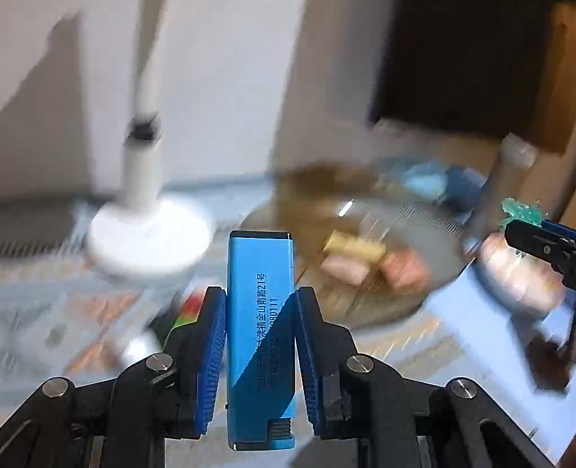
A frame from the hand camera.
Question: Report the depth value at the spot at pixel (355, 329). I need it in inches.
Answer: about 14.5 inches

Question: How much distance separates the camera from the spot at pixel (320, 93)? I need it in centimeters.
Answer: about 50.8 centimeters

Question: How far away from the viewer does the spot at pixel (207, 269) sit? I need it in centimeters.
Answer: about 39.5 centimeters

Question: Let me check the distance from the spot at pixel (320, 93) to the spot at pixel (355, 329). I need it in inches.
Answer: about 13.9 inches

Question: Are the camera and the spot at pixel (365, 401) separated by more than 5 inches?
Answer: no

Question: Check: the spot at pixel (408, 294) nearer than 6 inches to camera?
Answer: no

